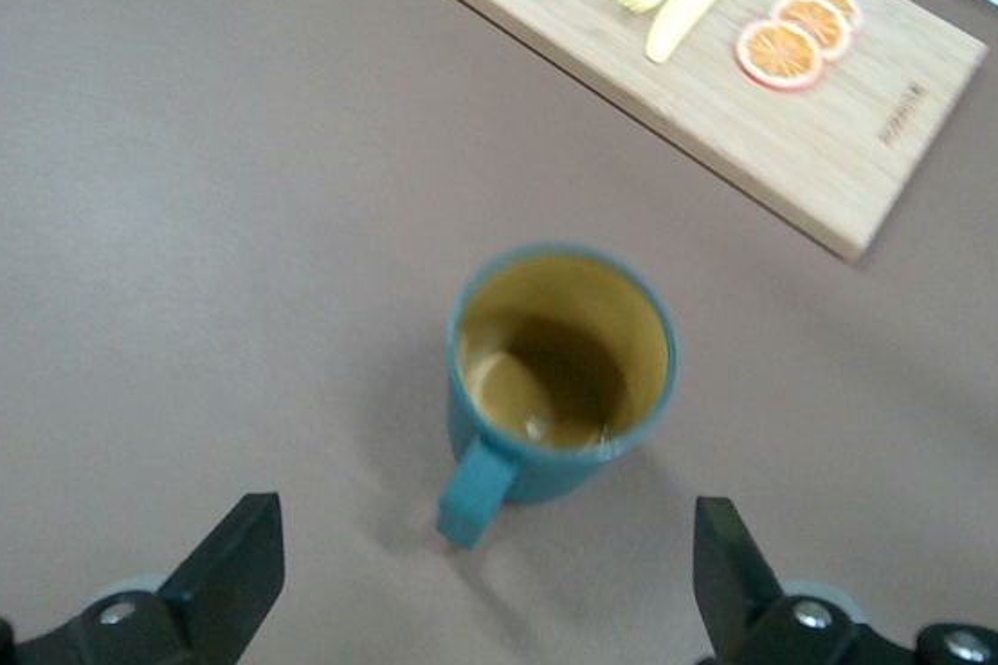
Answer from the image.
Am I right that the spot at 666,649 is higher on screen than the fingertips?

no

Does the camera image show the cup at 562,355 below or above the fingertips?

above

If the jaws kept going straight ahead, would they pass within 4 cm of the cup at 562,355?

yes

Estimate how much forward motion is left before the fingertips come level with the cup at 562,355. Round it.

about 18 cm

